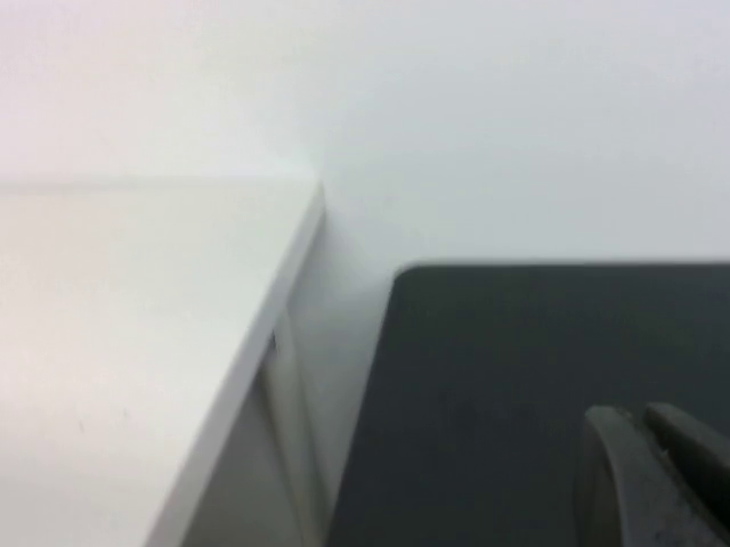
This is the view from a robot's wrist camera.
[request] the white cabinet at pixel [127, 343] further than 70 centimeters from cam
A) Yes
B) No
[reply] B
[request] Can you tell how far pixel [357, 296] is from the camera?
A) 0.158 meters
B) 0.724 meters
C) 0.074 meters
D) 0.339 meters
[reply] B
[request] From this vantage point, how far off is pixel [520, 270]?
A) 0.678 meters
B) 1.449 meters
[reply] A
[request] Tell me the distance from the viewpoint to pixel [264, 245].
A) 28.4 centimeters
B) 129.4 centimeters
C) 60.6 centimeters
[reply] C
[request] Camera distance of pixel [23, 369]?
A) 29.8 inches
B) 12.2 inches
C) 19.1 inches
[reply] C
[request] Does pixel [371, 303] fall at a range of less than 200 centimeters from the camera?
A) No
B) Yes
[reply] B
